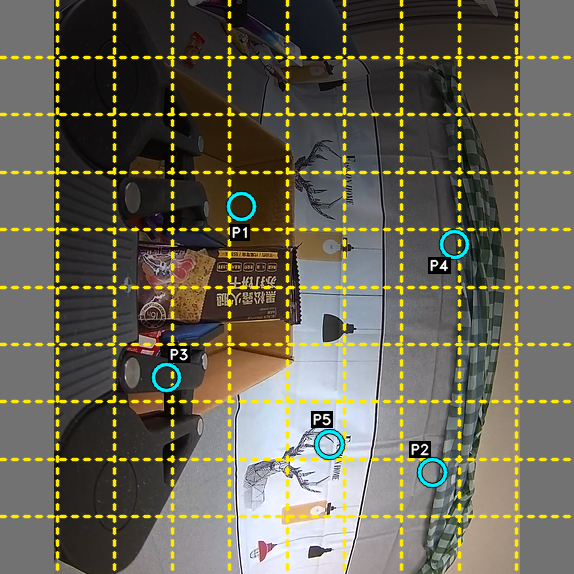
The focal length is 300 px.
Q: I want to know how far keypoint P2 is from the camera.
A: 55.3 centimeters
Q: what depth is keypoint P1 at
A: 40.5 centimeters
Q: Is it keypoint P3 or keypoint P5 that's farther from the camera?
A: keypoint P5
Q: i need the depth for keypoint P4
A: 55.6 centimeters
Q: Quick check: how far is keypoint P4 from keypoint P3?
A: 63.2 centimeters
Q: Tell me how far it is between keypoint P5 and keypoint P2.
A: 28.7 centimeters
